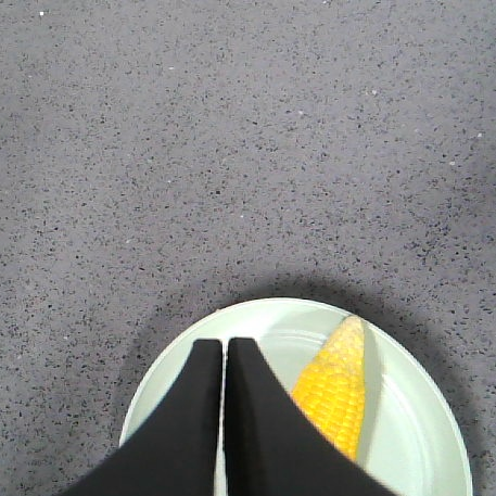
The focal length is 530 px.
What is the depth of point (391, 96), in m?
0.378
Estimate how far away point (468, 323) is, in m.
0.326
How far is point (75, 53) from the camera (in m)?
0.450
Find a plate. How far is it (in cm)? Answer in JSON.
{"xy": [412, 450], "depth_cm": 30.4}
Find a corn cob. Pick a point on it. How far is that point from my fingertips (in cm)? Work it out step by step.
Where the fingertips would meet: at (225, 378), depth ≈ 12.0 cm
Corn cob: at (328, 393), depth ≈ 29.2 cm
Forward = object depth − fingertip depth = 29.2 − 12.0 = 17.2 cm
Right of the fingertips ≈ 5.6 cm
Down from the fingertips ≈ 5.1 cm
Straight-line distance = √(forward² + right² + down²) = √(17.2² + 5.6² + 5.1²) = 18.8 cm
